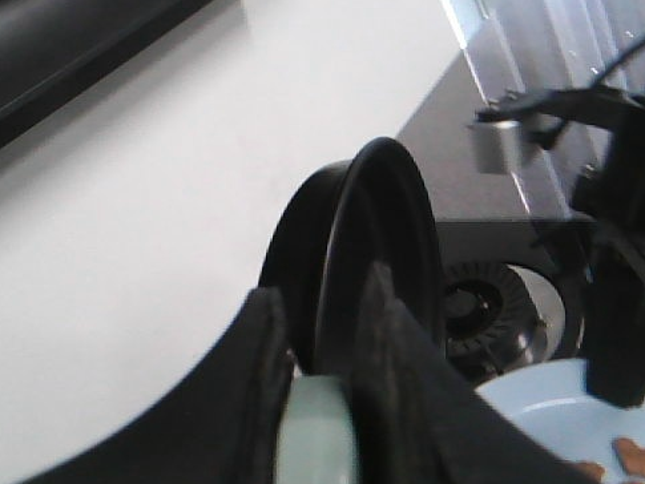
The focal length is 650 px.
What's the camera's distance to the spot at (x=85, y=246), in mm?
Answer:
568
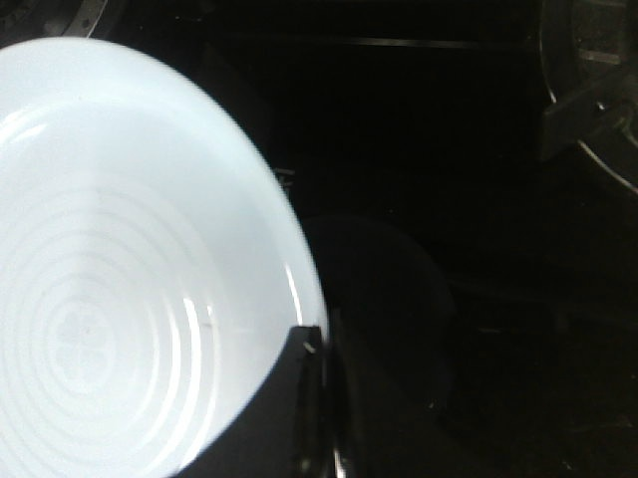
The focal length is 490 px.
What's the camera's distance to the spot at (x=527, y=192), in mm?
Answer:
215
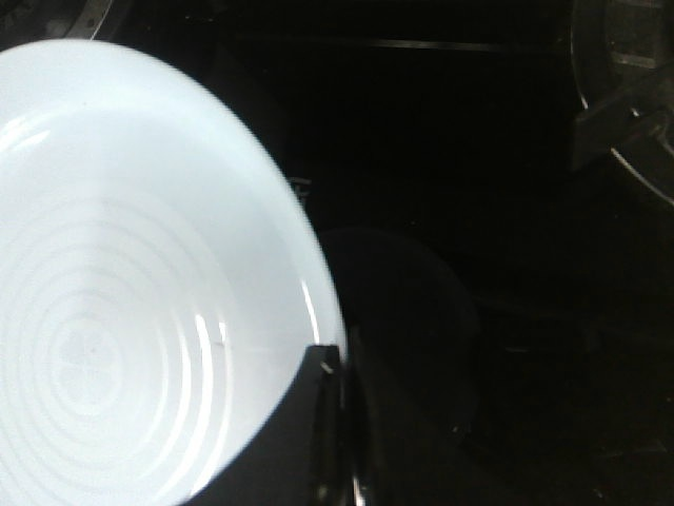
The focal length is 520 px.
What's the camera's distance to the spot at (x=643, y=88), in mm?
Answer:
166
